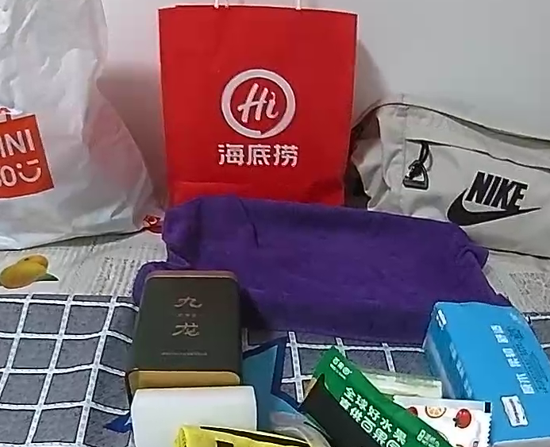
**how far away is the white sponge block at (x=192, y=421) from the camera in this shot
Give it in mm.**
Around 283 mm.

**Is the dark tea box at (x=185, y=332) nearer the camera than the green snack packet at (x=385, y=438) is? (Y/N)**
N.

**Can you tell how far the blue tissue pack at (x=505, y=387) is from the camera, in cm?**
Around 31.0 cm.

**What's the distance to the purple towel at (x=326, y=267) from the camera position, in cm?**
Around 54.1 cm.

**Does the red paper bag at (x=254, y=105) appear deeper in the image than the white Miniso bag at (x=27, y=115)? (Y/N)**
Y.

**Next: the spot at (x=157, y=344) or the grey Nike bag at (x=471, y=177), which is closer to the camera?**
The spot at (x=157, y=344).

